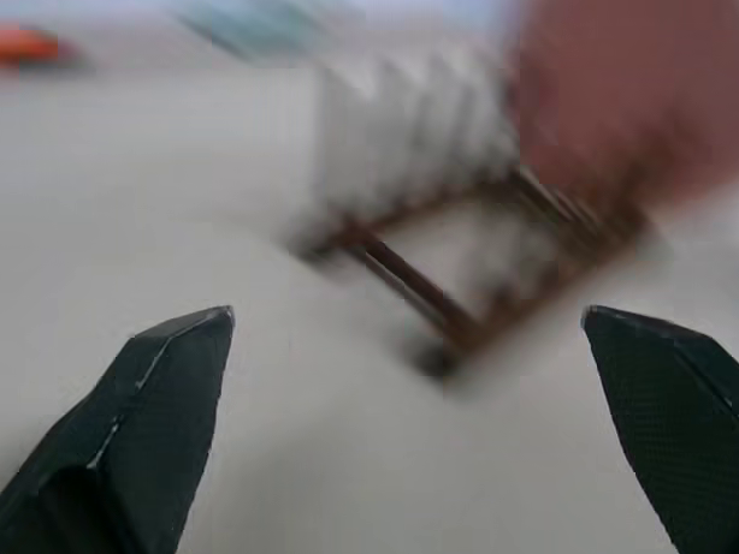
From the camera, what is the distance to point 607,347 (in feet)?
0.310

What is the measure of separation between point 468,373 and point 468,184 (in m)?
0.169

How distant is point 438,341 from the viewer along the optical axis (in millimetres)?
225

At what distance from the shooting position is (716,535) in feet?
0.209

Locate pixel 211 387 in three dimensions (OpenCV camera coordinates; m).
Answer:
(-0.029, 0.021, 0.088)

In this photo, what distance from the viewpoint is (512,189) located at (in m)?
0.353

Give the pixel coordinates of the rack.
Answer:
(462, 268)

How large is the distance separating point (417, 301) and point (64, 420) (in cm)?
19.9

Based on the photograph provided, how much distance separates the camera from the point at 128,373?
0.066 m

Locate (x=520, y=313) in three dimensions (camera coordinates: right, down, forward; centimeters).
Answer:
(7.4, 1.8, 23.3)

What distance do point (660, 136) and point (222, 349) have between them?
0.276m

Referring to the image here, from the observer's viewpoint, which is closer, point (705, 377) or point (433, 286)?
point (705, 377)

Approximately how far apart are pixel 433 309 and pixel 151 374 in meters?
0.182

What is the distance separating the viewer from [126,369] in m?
0.067

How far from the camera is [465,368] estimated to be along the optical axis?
21.4 cm

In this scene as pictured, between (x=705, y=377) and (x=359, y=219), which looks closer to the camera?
(x=705, y=377)

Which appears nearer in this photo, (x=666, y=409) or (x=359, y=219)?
(x=666, y=409)

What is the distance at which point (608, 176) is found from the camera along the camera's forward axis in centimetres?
30.0
